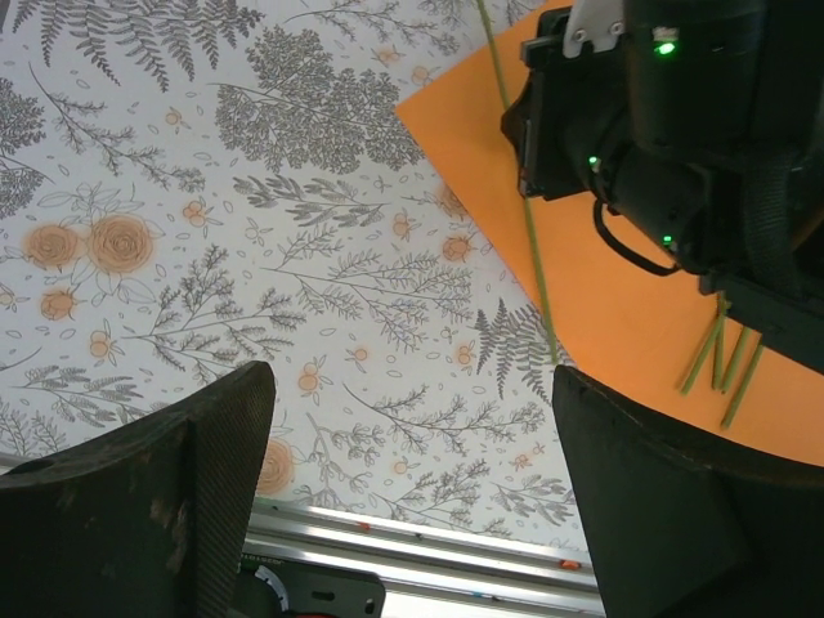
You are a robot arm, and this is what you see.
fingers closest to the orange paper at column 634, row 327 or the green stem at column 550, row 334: The green stem
